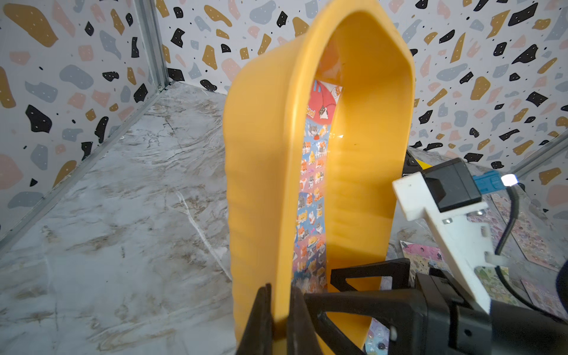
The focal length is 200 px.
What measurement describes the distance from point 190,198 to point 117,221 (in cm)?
10.2

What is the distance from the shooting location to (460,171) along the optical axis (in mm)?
128

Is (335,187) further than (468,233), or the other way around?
(335,187)

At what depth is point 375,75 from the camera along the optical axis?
6.21 inches

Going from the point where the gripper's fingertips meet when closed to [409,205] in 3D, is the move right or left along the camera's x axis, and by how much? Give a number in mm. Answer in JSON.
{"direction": "right", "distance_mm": 89}

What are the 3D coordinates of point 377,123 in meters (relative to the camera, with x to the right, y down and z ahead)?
(0.089, -0.053, 0.183)

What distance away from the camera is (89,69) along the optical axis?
15.35 inches

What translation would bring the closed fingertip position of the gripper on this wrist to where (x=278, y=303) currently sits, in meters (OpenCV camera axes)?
(-0.001, -0.012, -0.025)

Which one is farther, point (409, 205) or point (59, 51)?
point (59, 51)

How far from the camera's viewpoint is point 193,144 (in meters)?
0.420

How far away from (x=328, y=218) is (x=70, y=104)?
49.1 centimetres

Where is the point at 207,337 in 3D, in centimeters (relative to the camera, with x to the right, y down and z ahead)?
(-8.7, 17.0, 23.8)

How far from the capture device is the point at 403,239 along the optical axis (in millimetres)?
394

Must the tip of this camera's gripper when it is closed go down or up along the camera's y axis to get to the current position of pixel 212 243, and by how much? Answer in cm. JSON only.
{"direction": "down", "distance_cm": 3.4}

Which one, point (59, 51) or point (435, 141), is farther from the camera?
point (435, 141)

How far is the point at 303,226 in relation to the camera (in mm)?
173

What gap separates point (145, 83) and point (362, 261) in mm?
635

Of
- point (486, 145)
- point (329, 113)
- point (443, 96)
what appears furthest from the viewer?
point (486, 145)

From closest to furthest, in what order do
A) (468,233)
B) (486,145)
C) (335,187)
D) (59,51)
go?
(468,233) → (335,187) → (59,51) → (486,145)

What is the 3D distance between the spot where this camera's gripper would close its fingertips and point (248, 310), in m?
0.036

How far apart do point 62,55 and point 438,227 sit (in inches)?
22.53

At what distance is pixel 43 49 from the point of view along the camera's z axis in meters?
0.316

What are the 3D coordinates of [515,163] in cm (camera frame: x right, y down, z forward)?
(78.9, -6.9, 66.8)

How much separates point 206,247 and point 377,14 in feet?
1.005

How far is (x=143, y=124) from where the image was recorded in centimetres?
42.5

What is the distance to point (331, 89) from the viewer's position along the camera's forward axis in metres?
0.177
